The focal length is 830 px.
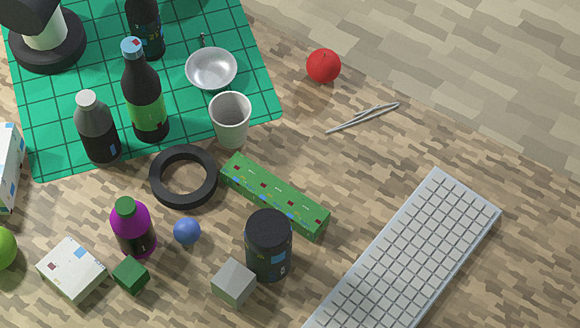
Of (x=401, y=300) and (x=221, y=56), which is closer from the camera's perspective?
(x=401, y=300)

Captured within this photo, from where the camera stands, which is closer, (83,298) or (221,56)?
(83,298)

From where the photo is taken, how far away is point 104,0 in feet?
4.977

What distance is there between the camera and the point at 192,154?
1339 mm

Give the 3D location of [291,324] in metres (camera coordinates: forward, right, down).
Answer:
(1.229, 0.002, 0.239)

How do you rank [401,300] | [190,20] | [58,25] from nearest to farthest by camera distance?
[401,300], [58,25], [190,20]

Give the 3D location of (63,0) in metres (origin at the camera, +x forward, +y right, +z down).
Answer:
(1.515, -0.415, -0.300)

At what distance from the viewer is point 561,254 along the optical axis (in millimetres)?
1291

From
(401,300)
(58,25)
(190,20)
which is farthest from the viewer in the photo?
(190,20)

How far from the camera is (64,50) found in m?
1.418

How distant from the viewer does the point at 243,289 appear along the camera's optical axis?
3.948ft

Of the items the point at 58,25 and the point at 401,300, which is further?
the point at 58,25

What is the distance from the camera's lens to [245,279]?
121.1 centimetres

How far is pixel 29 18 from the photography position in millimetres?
1306

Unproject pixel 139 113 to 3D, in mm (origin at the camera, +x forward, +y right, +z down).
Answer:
(1292, -236, -79)

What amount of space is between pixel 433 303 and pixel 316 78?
0.428m

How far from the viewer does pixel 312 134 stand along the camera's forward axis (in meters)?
1.388

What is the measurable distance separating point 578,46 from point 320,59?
4.488ft

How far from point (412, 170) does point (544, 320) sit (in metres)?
0.311

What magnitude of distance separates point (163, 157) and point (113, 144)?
0.083m

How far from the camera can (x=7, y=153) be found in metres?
1.277

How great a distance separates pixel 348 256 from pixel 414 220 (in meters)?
0.118

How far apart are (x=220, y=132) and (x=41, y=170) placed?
0.988 feet
